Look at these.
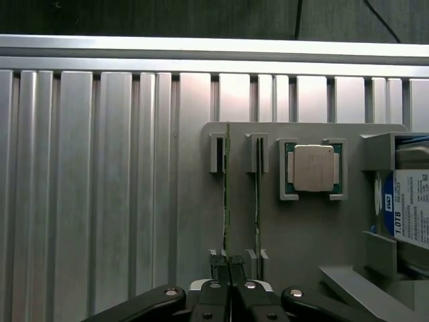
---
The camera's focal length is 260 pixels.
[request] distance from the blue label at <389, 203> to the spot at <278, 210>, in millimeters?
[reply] ~96 millimeters
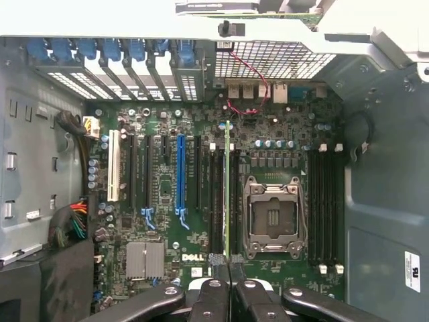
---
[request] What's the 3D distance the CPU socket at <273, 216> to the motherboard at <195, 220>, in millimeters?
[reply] ~98 millimeters
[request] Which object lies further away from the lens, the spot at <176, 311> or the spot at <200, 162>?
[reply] the spot at <200, 162>
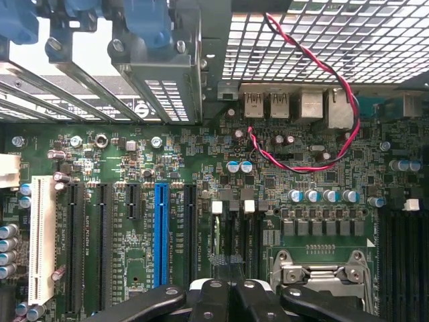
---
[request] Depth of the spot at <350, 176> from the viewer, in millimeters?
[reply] ~197 millimeters
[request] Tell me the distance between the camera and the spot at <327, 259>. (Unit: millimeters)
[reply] ~194 millimeters
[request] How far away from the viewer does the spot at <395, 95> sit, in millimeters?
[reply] ~178 millimeters
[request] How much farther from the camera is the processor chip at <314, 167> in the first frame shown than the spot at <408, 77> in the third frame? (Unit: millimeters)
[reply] 91 millimeters
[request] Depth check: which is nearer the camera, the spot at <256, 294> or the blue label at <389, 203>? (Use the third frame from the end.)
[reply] the spot at <256, 294>
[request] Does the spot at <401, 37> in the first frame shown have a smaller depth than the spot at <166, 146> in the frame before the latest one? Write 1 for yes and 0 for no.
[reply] 0
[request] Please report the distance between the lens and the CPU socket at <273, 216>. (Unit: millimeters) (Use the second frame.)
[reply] ~329 millimeters
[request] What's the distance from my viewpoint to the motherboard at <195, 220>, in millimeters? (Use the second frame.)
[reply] ~329 millimeters
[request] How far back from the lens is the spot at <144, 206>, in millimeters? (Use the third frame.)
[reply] ~192 millimeters
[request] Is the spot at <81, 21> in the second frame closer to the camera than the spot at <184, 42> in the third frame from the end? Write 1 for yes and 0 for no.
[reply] 1
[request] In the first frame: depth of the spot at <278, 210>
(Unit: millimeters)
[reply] ~255 millimeters
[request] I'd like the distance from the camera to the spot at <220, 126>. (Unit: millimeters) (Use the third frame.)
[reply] ~195 millimeters
